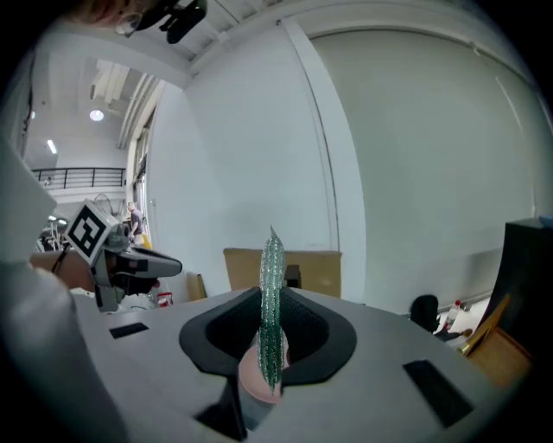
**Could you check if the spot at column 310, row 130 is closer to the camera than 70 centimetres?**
Yes.

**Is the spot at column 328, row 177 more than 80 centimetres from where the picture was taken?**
No.

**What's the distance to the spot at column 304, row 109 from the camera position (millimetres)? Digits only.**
463

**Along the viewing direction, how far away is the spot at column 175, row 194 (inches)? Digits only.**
37.8

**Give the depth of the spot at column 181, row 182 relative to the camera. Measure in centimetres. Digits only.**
90.4

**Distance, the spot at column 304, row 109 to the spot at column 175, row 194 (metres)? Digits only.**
1.144

